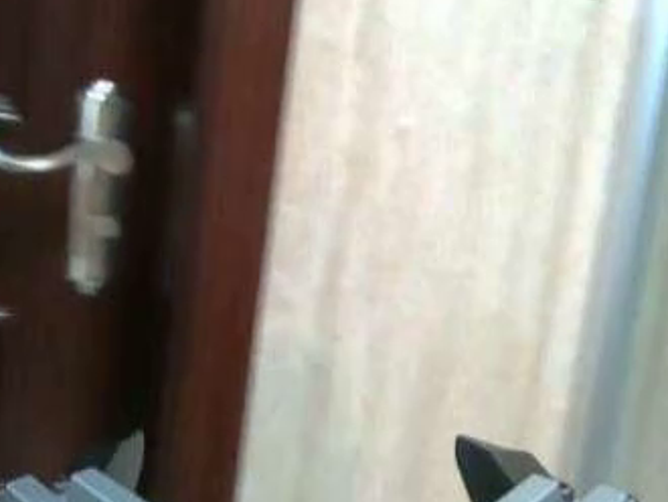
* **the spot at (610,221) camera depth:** 0.830 metres
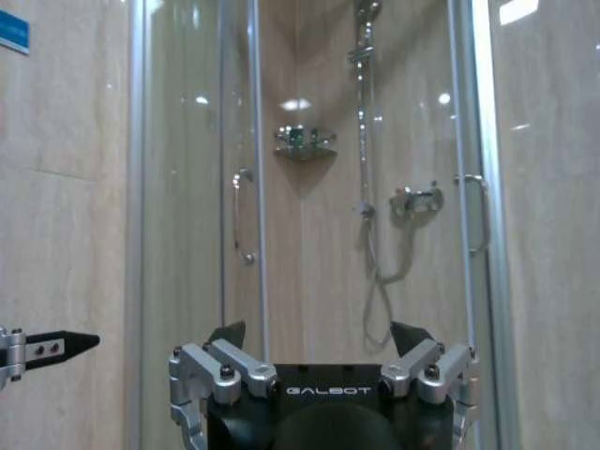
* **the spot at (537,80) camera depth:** 1.011 metres
